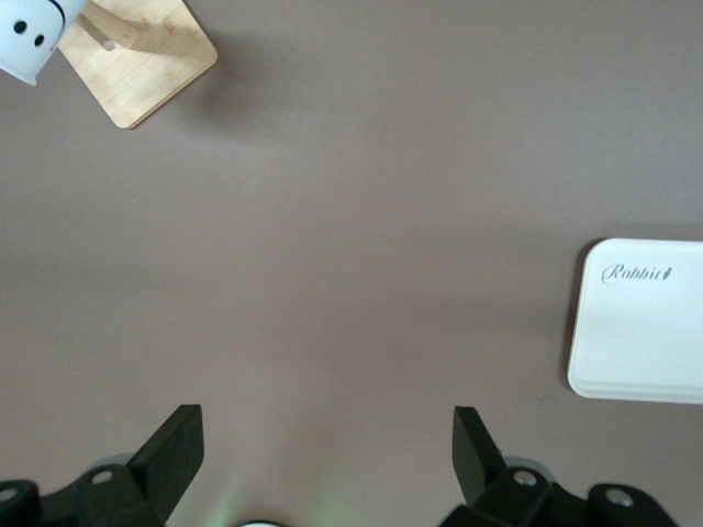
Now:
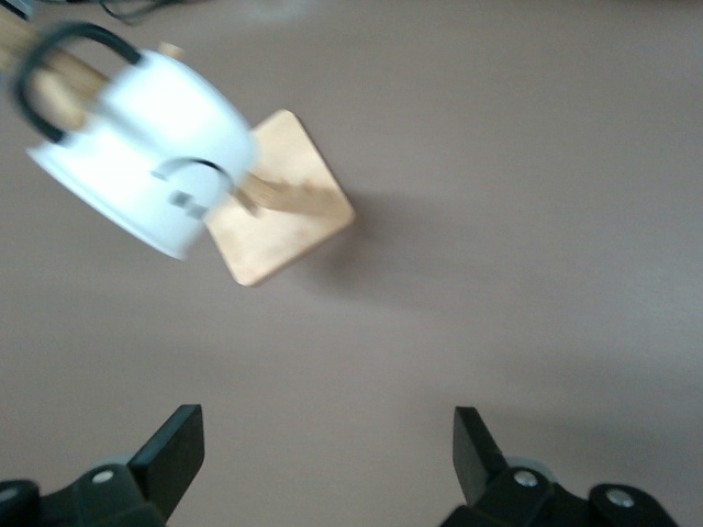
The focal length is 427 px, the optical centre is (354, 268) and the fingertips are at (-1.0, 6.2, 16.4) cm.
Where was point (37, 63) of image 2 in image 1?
out of view
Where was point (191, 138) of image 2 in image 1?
out of view
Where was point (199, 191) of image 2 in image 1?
[39, 21]
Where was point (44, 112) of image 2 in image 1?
out of view
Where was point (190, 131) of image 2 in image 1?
out of view
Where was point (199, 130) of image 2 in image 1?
out of view
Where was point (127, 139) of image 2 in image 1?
out of view
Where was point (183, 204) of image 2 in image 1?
[26, 33]
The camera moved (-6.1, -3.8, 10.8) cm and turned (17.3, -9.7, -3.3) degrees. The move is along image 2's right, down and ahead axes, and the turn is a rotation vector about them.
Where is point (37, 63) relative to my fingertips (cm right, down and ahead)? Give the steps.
In image 1: out of view, so can't triangulate
Estimated depth ≈ 20.3 cm
Right of the camera ≈ -15.2 cm
Down from the camera ≈ -9.9 cm
Offset = (right, down, depth) - fingertips = (-15.2, -9.9, 20.3) - (-1.0, 6.2, 16.4) = (-14.2, -16.1, 3.9) cm
Would closing now pinch that exact spot? no
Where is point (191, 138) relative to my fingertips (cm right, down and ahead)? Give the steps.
In image 1: out of view, so can't triangulate
Estimated depth ≈ 22.8 cm
Right of the camera = (x - centre x) * depth / focal length = (191 - 354) * 22.8 / 427 = -8.7 cm
Down from the camera = (y - centre y) * depth / focal length = (138 - 268) * 22.8 / 427 = -6.9 cm
Offset = (right, down, depth) - fingertips = (-8.7, -6.9, 22.8) - (-1.0, 6.2, 16.4) = (-7.7, -13.1, 6.4) cm
Would closing now pinch that exact spot? no
